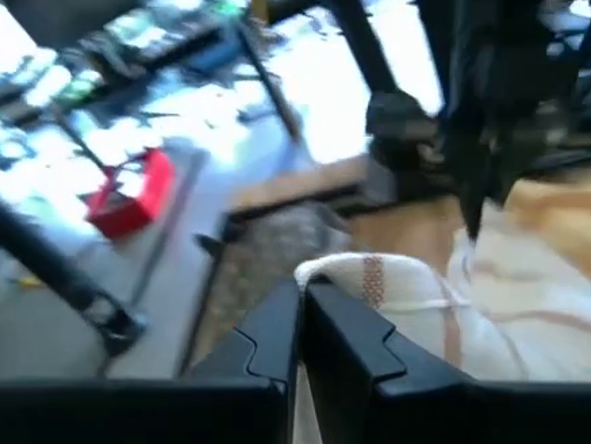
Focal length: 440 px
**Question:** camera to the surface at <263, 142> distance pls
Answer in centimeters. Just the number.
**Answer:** 275.9

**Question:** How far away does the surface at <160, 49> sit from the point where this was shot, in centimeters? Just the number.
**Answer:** 247.6

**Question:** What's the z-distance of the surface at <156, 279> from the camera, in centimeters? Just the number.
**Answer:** 224.6

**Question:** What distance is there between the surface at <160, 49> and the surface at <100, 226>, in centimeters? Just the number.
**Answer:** 117.0

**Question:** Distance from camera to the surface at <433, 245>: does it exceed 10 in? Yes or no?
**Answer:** yes

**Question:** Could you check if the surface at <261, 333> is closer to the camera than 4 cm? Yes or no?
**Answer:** no

